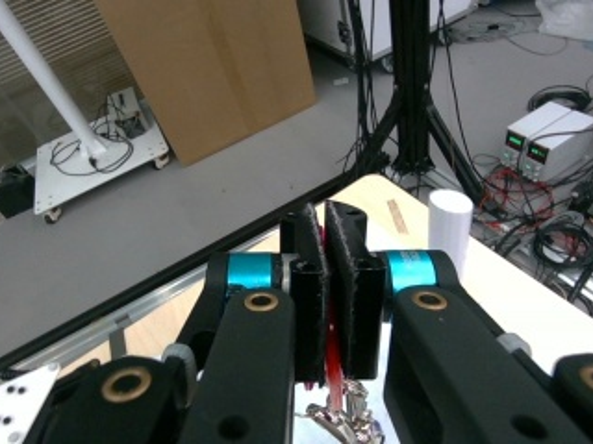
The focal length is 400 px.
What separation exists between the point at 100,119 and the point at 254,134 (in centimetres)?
94.2

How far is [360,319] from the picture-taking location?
82 mm

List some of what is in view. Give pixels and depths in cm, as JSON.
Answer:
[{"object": "thin red strip", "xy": [334, 356], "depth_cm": 9.1}]

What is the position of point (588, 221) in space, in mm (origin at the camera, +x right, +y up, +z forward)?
(840, 3, 1194)

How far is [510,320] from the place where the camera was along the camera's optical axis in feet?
1.421

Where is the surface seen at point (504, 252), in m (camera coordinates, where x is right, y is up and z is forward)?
(0.601, -0.088, 1.190)

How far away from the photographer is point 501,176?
1.386 metres

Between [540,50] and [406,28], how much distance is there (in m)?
1.143

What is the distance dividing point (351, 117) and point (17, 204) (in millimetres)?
1674

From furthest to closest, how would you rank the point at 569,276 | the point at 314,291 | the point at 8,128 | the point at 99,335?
the point at 8,128, the point at 99,335, the point at 569,276, the point at 314,291

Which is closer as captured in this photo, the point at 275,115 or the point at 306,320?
the point at 306,320

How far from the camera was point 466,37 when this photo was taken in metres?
2.125

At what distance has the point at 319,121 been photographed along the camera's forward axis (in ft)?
6.264

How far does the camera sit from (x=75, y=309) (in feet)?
4.697

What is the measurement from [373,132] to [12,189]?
1.709 metres

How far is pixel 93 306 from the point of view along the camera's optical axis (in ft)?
4.681

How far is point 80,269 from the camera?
5.148ft

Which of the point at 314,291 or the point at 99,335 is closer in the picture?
the point at 314,291
